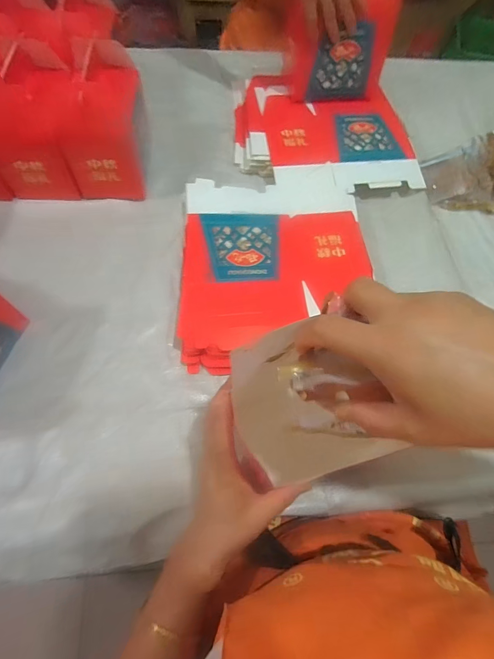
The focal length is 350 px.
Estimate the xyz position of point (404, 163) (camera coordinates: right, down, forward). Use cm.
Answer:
(28.1, -29.7, 62.2)

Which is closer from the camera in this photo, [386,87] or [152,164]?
[152,164]

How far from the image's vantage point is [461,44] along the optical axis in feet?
5.232

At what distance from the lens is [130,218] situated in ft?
1.921

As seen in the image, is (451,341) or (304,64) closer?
(451,341)

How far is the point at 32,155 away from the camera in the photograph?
515 mm

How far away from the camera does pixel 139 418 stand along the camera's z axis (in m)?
0.451

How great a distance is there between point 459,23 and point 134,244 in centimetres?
188.9

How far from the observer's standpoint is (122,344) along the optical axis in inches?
19.28

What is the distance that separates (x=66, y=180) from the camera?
1.817 feet

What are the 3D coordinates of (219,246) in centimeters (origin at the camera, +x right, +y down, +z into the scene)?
(-4.1, -12.2, 50.8)

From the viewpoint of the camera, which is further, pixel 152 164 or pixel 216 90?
pixel 216 90

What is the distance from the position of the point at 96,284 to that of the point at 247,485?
14.75 inches

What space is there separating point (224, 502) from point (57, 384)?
0.290 metres

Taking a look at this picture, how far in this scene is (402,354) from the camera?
0.190 meters

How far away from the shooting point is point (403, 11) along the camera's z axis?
1.457 m

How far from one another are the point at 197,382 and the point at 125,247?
258 millimetres

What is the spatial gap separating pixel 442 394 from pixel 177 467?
0.346 metres

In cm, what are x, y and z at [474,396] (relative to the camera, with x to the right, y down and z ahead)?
(11.4, 3.4, 17.5)

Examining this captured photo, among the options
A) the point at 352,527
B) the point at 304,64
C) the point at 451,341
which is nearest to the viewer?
the point at 451,341

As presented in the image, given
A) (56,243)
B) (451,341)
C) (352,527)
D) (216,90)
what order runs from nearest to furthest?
(451,341), (352,527), (56,243), (216,90)

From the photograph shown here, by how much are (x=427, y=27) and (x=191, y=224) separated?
1731mm

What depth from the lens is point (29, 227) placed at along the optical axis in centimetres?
54.9
